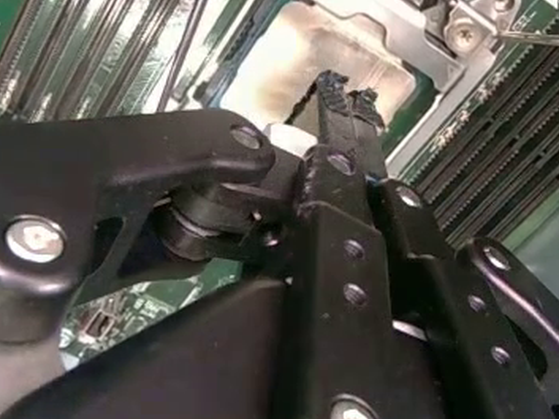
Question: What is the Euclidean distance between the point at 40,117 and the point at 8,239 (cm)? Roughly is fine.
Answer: 12 cm

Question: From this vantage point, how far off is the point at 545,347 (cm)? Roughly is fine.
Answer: 11 cm

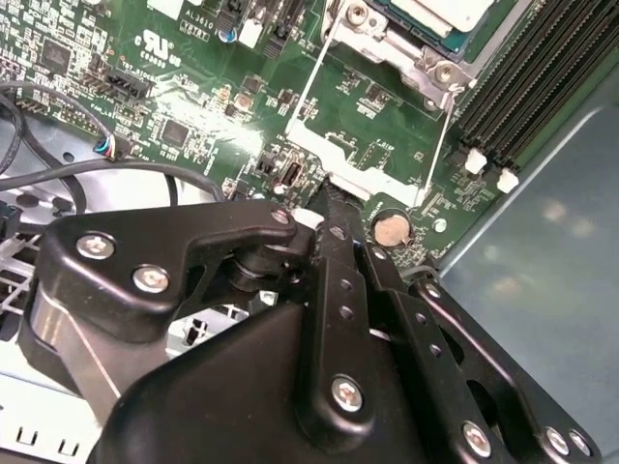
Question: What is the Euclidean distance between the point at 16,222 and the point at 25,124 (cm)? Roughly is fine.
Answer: 6 cm

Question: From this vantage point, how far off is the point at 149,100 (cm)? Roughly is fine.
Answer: 18 cm

